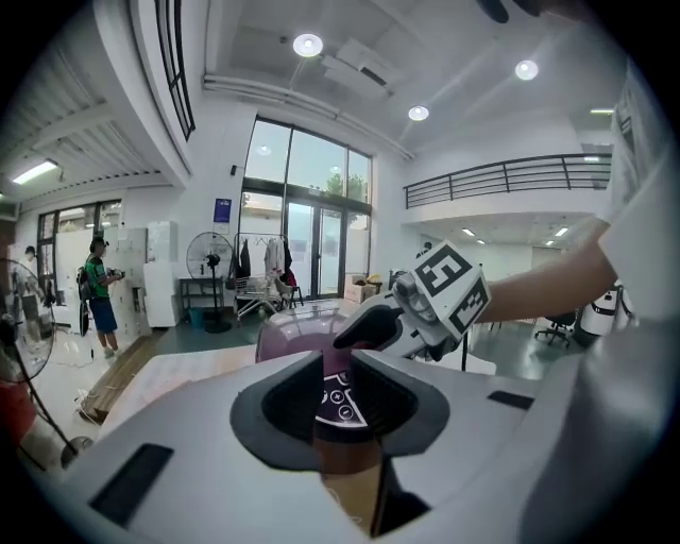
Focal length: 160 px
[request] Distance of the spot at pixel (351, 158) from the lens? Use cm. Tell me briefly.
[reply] Depth: 428 cm.
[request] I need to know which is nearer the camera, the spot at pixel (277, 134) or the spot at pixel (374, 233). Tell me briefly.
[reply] That would be the spot at pixel (277, 134).
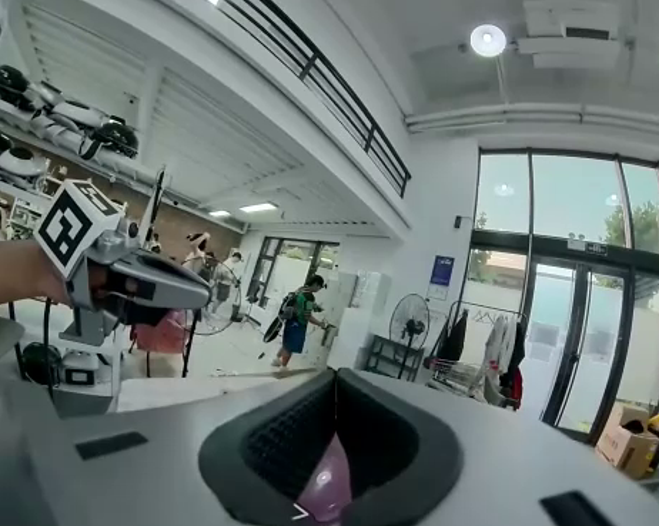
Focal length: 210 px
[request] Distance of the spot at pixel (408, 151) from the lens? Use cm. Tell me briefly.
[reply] Depth: 403 cm.
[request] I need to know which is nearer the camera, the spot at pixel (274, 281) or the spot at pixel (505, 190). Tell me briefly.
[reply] That would be the spot at pixel (505, 190).
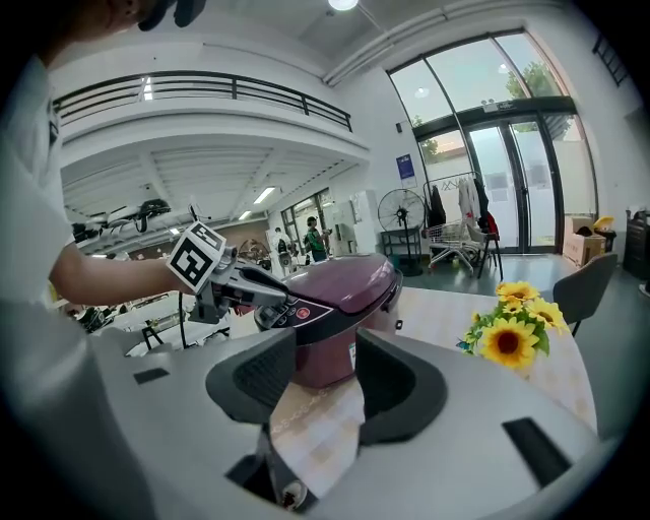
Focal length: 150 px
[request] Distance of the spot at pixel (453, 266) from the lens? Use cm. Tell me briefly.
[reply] Depth: 220 cm.
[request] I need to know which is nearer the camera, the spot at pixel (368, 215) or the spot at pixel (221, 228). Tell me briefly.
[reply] That would be the spot at pixel (368, 215).
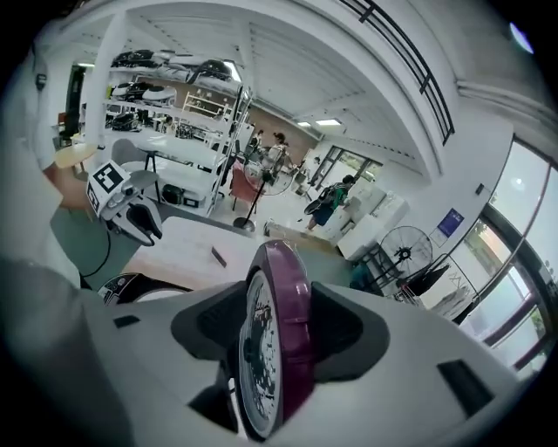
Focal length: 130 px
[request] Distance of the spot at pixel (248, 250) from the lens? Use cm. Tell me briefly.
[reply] Depth: 72 cm.
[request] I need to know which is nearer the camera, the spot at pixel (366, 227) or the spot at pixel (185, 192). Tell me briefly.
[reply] That would be the spot at pixel (185, 192).
